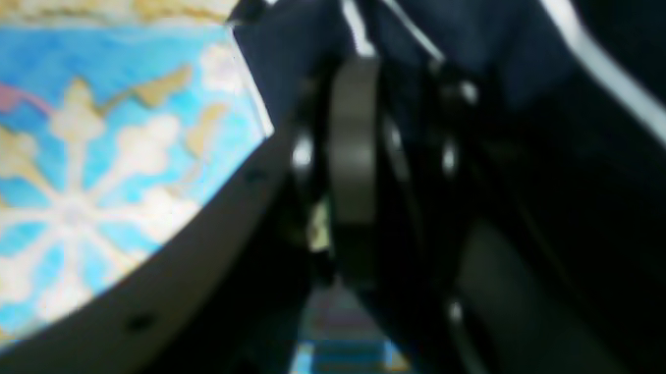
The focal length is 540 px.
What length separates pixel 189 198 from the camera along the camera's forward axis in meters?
0.13

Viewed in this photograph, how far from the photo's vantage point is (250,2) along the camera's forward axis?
0.12 m

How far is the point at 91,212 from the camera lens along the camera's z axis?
0.433ft

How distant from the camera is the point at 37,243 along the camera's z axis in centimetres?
13.5

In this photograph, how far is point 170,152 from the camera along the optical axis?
0.418 feet

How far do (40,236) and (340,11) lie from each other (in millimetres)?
87

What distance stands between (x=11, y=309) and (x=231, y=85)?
0.07 metres

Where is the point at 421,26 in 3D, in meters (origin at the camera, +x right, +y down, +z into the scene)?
(0.018, -0.033, 0.105)

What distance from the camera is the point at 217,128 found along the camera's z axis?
0.410 feet

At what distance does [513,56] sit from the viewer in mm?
102

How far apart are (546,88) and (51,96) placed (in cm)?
10.8

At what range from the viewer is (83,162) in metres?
0.13

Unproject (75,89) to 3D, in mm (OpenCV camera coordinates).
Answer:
(-57, -22, 127)

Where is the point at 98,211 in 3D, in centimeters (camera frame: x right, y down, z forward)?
(-5.3, 0.5, 13.2)

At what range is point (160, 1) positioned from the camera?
121 mm
